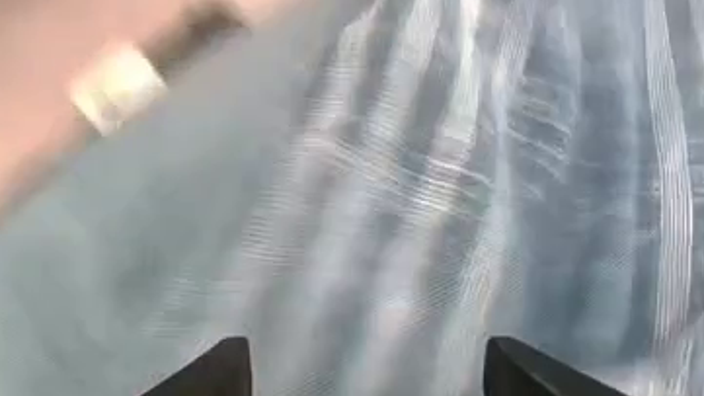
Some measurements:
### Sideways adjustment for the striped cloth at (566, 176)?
About 0.112 meters to the right, I think.

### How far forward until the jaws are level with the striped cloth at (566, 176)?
About 0.202 meters.

